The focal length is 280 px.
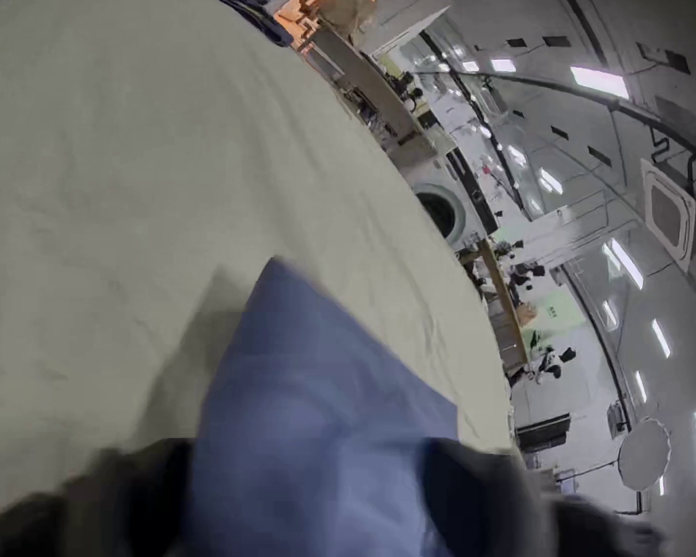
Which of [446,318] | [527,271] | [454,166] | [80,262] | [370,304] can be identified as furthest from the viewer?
[527,271]

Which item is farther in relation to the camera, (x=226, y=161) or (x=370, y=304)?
(x=370, y=304)

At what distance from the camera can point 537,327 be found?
15.006ft

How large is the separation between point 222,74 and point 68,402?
324 millimetres

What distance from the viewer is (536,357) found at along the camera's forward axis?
364.1 cm

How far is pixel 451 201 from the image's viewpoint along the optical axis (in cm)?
147.6

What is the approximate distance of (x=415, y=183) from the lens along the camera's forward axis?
4.748ft

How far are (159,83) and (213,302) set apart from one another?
18.6 centimetres

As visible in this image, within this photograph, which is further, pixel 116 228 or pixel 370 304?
pixel 370 304

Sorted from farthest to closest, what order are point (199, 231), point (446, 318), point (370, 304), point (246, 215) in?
point (446, 318) > point (370, 304) > point (246, 215) > point (199, 231)

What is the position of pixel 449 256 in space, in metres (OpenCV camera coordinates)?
(0.386, -0.089, 1.025)

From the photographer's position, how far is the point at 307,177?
0.278 metres

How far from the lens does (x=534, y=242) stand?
5826mm

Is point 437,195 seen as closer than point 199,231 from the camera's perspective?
No

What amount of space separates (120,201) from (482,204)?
1.662 m

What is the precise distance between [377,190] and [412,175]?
1034mm

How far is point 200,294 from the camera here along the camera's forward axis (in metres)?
0.123

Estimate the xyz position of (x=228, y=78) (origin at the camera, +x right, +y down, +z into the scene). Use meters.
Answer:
(-0.119, -0.225, 0.241)

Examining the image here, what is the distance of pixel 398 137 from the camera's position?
1493 mm

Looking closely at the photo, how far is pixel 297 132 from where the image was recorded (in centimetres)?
31.7

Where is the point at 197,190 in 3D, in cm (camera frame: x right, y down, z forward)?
(-8.8, -5.6, 14.7)

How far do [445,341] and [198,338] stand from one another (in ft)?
1.429

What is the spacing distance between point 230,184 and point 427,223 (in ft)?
2.659
